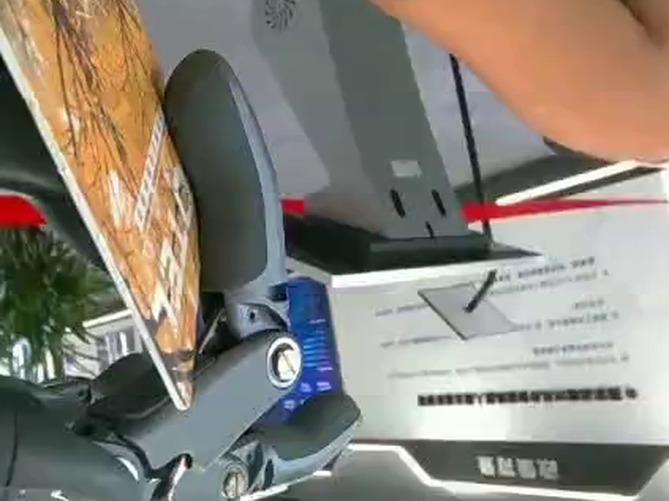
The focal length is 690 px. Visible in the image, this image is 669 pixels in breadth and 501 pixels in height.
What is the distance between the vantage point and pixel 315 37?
1182mm

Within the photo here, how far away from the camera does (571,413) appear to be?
480.1 cm

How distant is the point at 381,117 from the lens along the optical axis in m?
1.188

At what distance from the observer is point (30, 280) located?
2.423 meters

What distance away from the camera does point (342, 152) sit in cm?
114.4

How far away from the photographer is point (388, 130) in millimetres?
1186

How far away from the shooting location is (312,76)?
119.3cm
